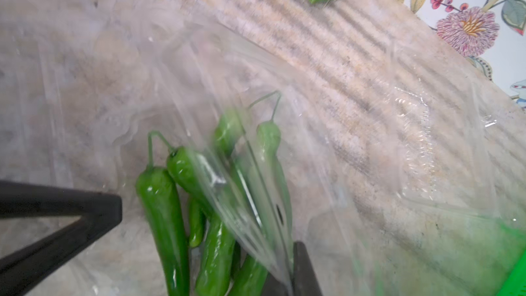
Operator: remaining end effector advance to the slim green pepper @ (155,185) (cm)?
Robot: ~4.2 centimetres
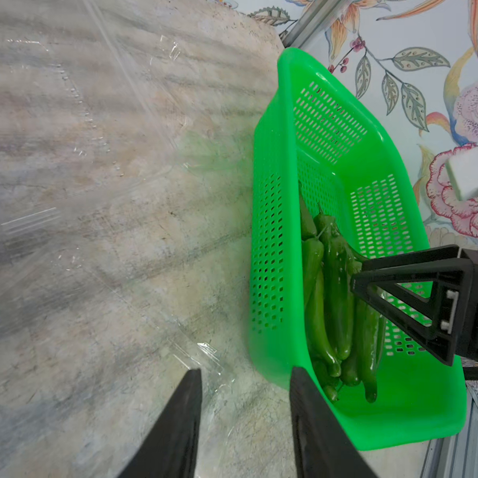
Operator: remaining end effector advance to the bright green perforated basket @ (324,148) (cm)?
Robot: ~37.3 centimetres
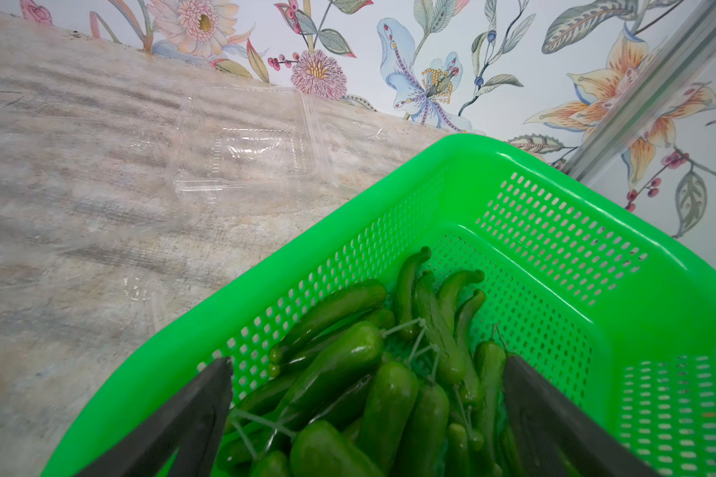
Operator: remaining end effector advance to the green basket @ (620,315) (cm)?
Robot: ~14.1 centimetres
